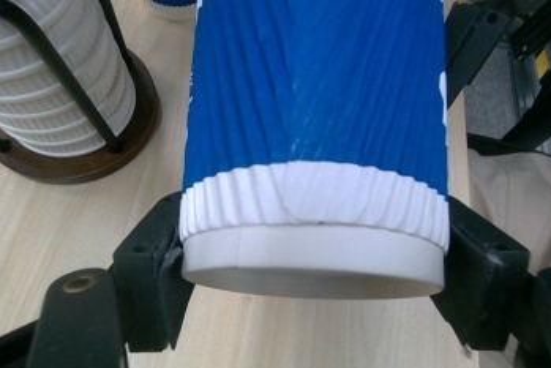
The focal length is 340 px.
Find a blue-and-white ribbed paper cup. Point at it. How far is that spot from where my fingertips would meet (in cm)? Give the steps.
Where the fingertips would meet: pixel (303, 209), depth: about 11.2 cm
Blue-and-white ribbed paper cup: pixel (314, 206), depth: about 5.6 cm
Ahead = object depth - fingertip depth = 5.6 - 11.2 = -5.6 cm
Right of the fingertips: about -0.3 cm
Down from the fingertips: about -0.4 cm
Total distance = sqrt(ahead^2 + right^2 + down^2) = sqrt((-5.6)^2 + (-0.3)^2 + (-0.4)^2) = 5.6 cm
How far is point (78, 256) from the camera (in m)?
0.197
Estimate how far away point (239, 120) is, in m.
0.063
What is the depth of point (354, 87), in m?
0.060
